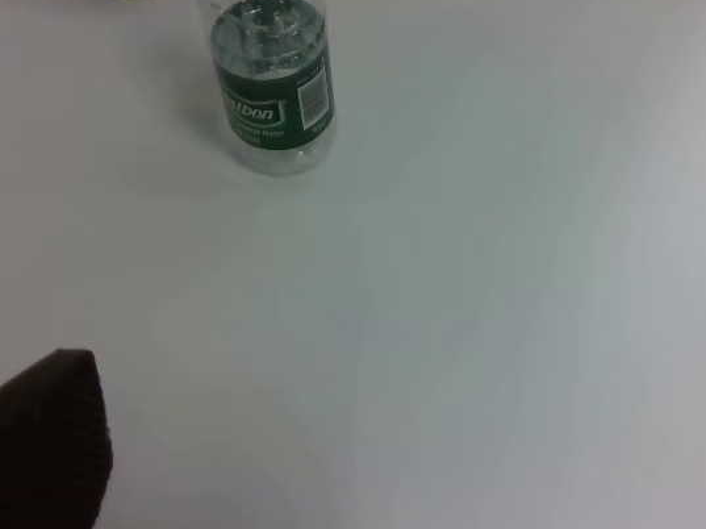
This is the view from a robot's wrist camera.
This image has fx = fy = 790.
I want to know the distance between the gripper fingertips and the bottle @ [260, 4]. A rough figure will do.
It's 28 centimeters.
